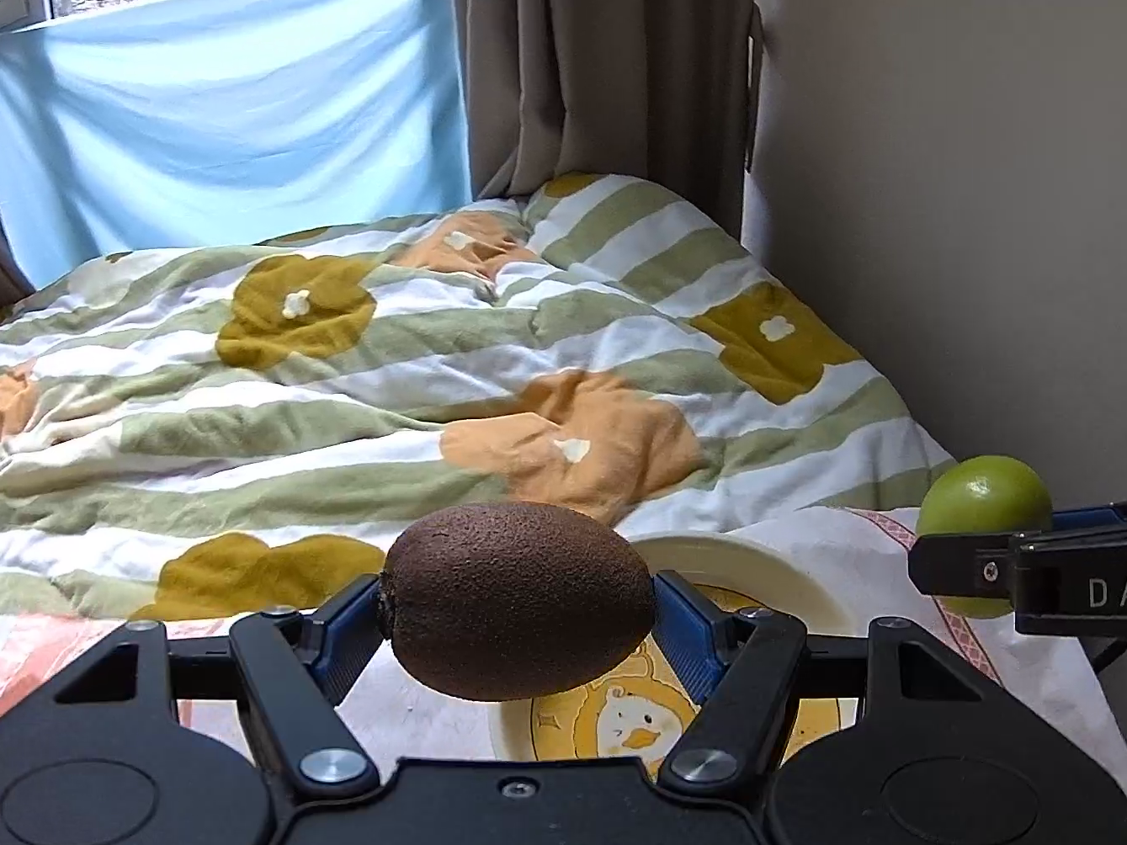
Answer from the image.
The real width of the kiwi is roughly six centimetres.
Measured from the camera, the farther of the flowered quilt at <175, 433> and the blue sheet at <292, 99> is the blue sheet.
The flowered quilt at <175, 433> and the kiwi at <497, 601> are seventy-three centimetres apart.
